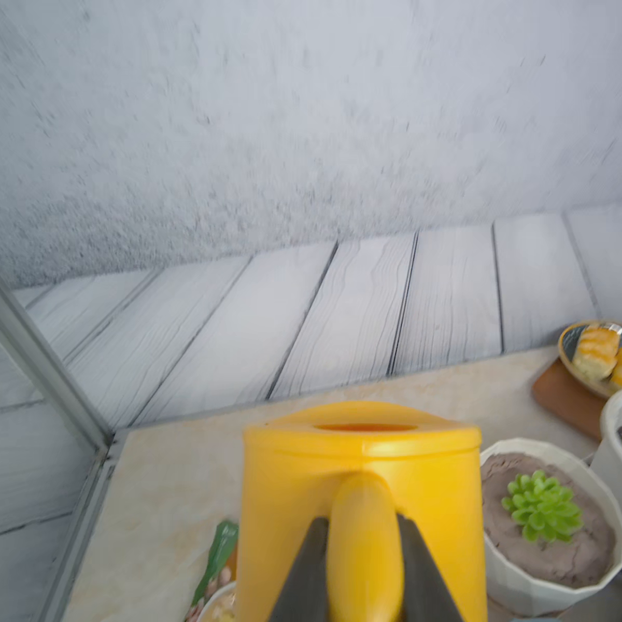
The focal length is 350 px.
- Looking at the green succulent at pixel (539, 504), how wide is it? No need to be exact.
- 6 centimeters
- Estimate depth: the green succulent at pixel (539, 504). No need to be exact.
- 33 centimeters
